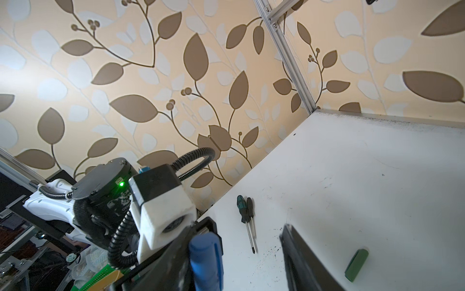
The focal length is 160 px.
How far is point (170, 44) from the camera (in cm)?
59.8
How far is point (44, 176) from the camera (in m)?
0.581
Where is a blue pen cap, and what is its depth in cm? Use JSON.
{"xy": [204, 245], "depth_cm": 8.1}
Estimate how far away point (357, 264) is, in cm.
29.2
